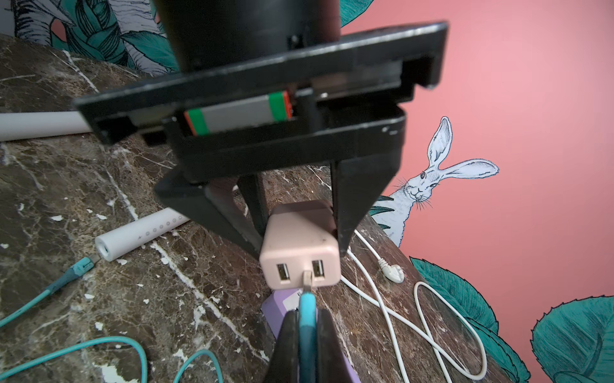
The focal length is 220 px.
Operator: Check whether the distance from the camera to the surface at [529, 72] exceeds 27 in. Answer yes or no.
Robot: No
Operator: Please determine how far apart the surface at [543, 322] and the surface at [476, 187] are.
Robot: 12.0 in
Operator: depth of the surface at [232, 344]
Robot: 8.6 in
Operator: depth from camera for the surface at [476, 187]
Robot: 20.0 in
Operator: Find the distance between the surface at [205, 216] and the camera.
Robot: 3.2 in
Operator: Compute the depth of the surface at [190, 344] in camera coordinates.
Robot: 7.9 in
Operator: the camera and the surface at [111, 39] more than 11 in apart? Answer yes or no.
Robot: Yes
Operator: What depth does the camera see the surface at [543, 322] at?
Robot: 18.6 in
